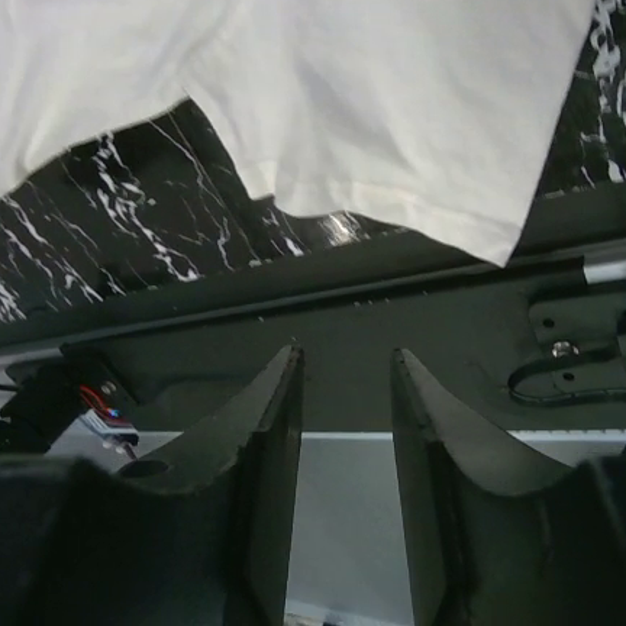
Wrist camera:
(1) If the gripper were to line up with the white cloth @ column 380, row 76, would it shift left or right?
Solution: Right.
